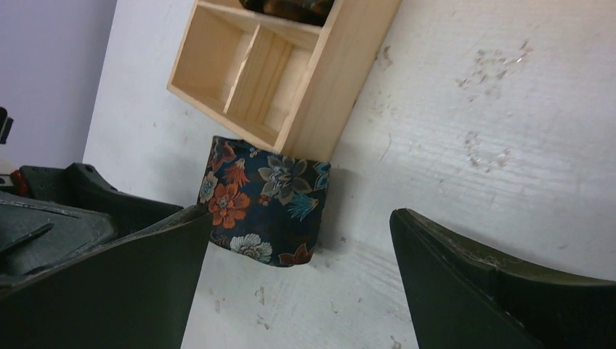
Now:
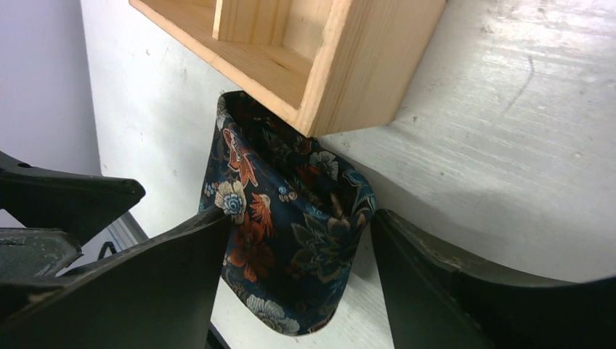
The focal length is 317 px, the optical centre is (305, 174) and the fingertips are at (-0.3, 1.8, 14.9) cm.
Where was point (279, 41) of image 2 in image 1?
[261, 120]
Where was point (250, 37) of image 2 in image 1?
[245, 116]
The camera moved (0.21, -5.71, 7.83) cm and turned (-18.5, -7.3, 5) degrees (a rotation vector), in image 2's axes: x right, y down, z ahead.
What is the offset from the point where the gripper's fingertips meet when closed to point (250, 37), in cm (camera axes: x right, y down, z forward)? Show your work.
Match in image 1: (245, 116)
Lens distortion: small
With the camera's turn undone = (245, 116) rotated by (18.5, 7.3, -5) degrees = (272, 6)
Parallax in y = 6 - 37 = -31 px
Pixels from centre = 6 - 174 = -168 px
Depth = (focal length × move down - pixels from centre × move ahead) / parallax = (317 × (-5.71) - (-168) × 7.83) / (-31) = (-1810.07 - (-1315.44)) / (-31) = -494.63 / (-31) = 16.0 cm
Right of the camera = (x - centre x) × depth / focal length = (250 - 305) × 16.0 / 317 = -2.8 cm
Down from the camera = (y - centre y) × depth / focal length = (37 - 174) × 16.0 / 317 = -6.9 cm
From the fingertips = (right, down, depth) - fingertips = (-2.8, -6.9, 16.0) - (-0.3, 1.8, 14.9) = (-2.5, -8.7, 1.1) cm
Would closing now pinch that exact spot? no
